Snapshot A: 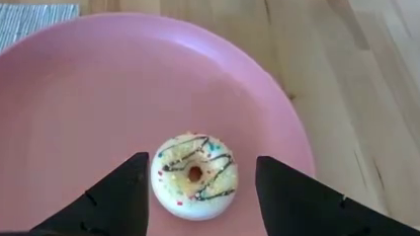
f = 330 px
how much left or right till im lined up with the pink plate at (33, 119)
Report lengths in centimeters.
Left: 9.8cm.
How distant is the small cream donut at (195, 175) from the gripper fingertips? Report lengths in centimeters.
6.8cm.
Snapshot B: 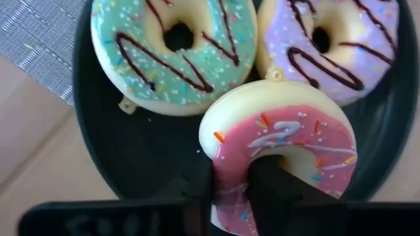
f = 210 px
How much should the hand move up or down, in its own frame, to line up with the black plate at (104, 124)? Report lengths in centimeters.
Up: 1.6cm.
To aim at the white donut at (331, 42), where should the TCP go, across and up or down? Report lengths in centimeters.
Right: 6.1cm, up: 5.6cm.
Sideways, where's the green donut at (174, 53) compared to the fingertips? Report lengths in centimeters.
Left: 2.8cm.
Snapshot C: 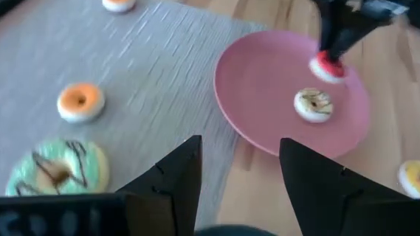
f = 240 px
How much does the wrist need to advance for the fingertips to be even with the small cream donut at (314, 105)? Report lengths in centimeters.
17.9cm.
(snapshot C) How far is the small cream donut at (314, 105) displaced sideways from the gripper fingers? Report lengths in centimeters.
Right: 10.1cm.
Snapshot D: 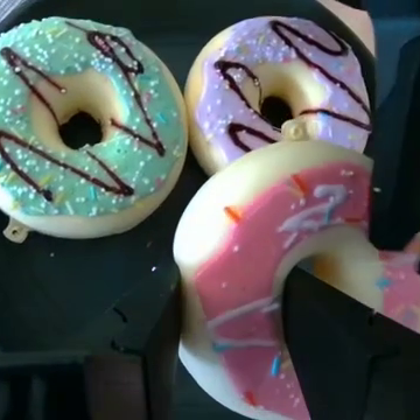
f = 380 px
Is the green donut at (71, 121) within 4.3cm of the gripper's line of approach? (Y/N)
N.
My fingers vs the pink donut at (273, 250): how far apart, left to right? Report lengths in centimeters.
Right: 0.7cm.
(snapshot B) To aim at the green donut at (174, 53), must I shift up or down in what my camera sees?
Up.
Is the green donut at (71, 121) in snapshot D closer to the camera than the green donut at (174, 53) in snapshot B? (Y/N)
N.
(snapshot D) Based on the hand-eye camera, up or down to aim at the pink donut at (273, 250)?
Up.
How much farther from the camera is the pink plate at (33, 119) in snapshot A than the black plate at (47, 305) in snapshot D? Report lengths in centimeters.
5.5cm.
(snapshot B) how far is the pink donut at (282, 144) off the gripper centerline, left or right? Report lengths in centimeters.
Right: 1.8cm.
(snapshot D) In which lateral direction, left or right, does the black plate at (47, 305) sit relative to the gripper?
Left.
